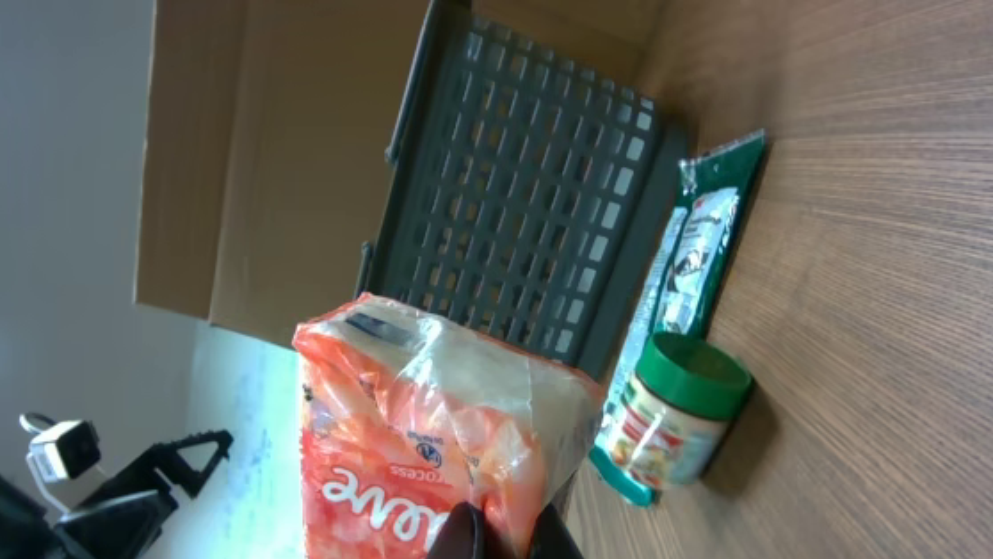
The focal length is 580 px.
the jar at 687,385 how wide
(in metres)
Maybe 0.062 metres.
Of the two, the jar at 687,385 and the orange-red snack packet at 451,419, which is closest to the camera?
Should be the orange-red snack packet.
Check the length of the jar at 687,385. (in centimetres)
Estimated 9.5 centimetres.
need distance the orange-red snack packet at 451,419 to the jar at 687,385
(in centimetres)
Just about 27.1 centimetres.
